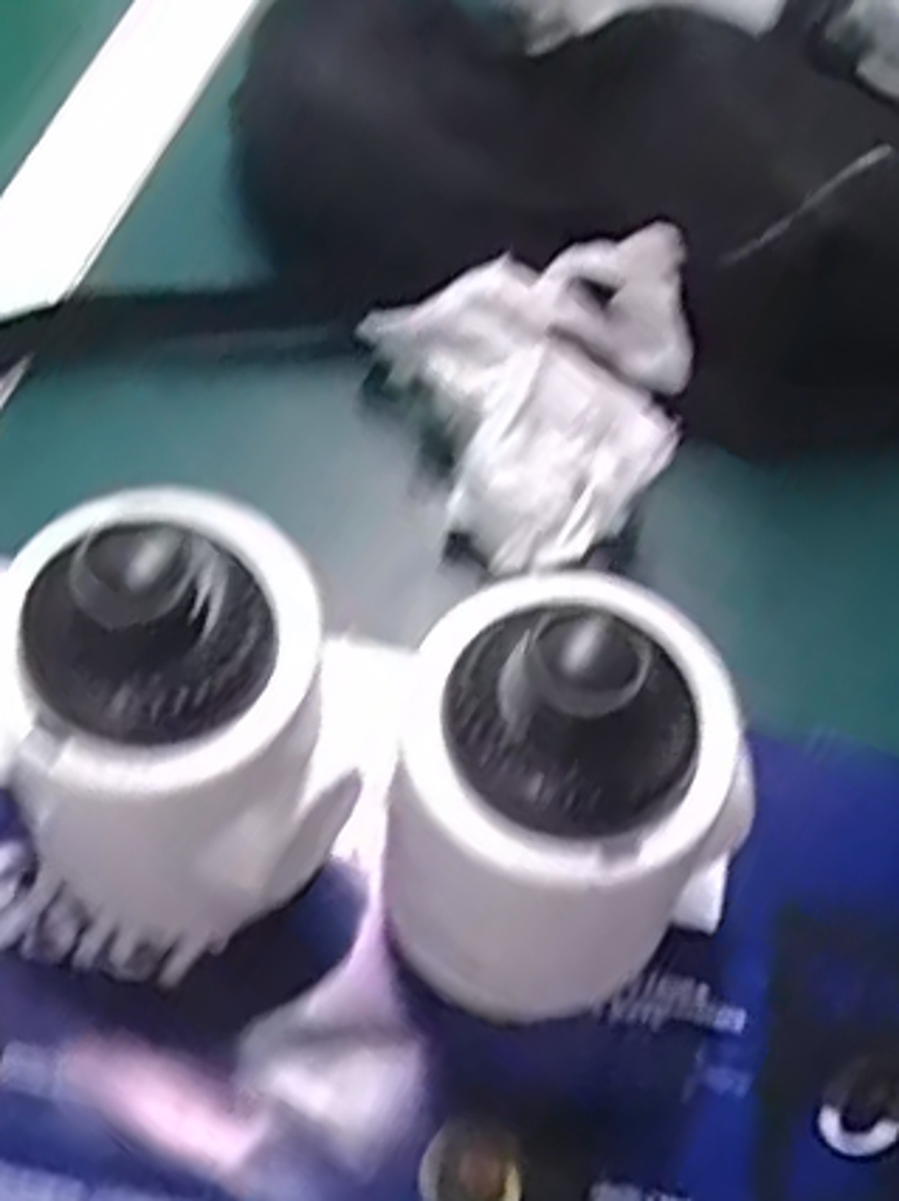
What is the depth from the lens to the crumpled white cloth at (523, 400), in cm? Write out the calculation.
Edges: (388, 381), (684, 248)
Real span parallel to the image plane ≈ 9.5 cm
Span in the image = √((684 - 388)² + (381 - 248)²) = 325 px
Focal length ≈ 1570 px
Distance from the camera = focal length × real span / span in the image = 1570 × 9.5 / 325 = 45.9 cm
